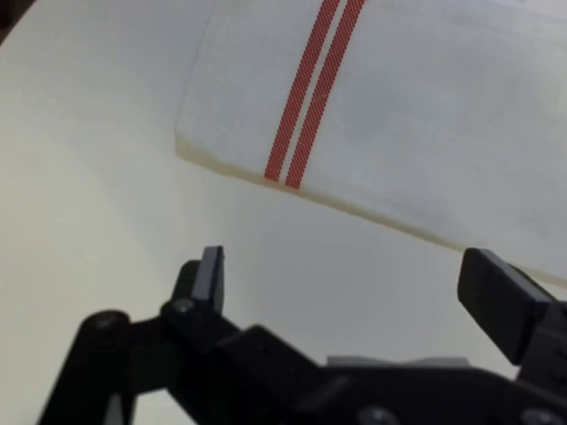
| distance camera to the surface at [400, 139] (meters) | 0.277 |
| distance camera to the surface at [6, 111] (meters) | 0.309 |
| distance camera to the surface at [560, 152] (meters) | 0.268 |
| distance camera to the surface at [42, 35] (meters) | 0.301 |
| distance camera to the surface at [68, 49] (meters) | 0.299 |
